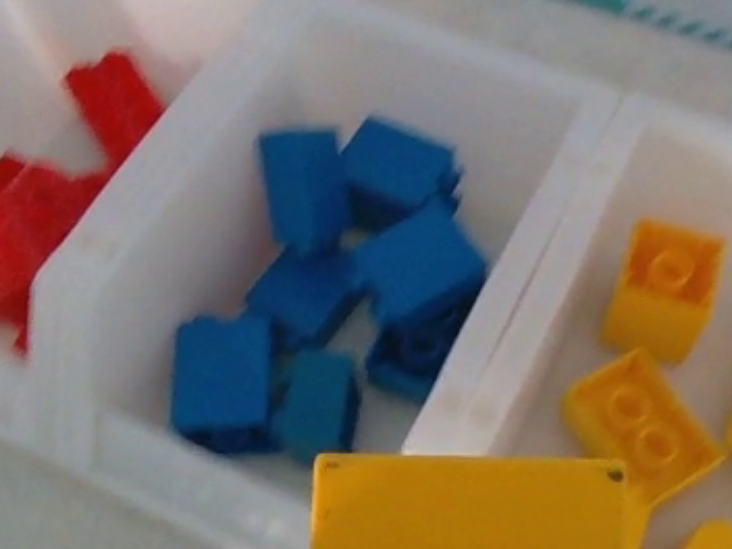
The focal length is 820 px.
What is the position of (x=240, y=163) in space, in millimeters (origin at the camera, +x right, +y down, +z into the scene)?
(-42, -37, 288)

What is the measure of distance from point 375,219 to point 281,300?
50 millimetres

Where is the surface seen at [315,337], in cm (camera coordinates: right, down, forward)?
(-1.8, 2.3, 29.9)

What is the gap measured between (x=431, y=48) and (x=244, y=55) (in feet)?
0.207

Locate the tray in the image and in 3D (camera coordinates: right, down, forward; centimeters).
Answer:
(512,352), at (4.0, 2.1, 22.1)

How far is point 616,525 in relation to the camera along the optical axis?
0.251 feet

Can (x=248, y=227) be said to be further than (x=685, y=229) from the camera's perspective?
Yes

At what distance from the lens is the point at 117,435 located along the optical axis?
0.258 m

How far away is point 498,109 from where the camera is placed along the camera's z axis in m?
0.289

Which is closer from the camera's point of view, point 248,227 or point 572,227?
point 572,227

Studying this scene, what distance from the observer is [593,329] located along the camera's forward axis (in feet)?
0.979

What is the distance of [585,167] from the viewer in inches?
9.93

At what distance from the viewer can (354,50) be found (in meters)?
0.303

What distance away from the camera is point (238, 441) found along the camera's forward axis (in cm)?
27.8

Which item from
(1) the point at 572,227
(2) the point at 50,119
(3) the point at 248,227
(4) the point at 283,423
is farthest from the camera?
(2) the point at 50,119

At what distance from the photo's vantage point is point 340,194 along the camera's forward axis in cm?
30.9

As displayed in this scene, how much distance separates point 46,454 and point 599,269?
20.1 centimetres

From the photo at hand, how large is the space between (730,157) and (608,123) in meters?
0.040
